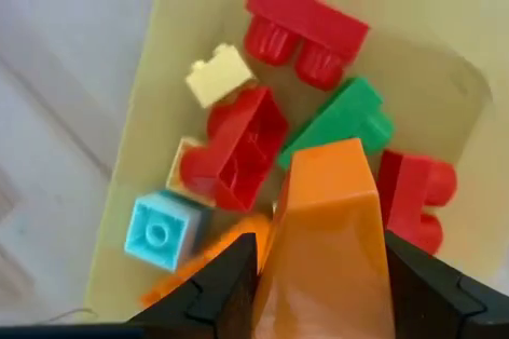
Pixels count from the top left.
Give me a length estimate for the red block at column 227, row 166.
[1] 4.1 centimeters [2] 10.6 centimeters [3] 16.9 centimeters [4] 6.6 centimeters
4
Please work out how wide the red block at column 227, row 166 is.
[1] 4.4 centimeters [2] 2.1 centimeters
1
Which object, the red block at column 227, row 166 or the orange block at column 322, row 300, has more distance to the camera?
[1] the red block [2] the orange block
1
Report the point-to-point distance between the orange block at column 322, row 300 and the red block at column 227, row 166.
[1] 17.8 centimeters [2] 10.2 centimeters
2
